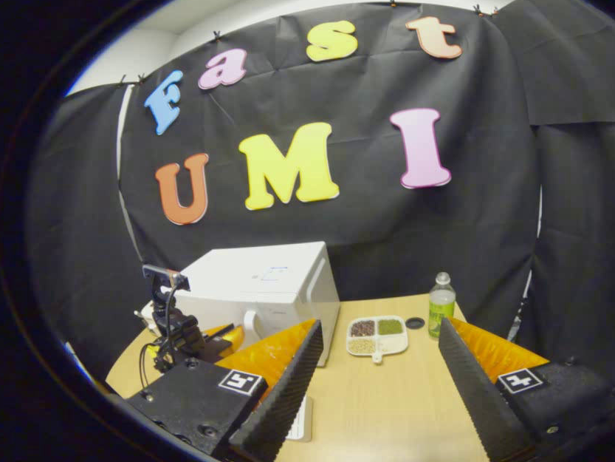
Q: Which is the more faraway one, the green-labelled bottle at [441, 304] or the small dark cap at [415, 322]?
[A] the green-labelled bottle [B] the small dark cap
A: [B]
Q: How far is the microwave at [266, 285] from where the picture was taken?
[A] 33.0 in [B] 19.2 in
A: [B]
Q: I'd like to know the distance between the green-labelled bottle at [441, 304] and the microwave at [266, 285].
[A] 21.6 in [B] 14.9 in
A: [B]
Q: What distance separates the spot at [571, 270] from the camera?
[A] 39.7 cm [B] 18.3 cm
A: [A]
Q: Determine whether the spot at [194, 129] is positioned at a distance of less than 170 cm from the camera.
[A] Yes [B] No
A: [A]
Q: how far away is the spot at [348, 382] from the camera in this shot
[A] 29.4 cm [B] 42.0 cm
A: [B]
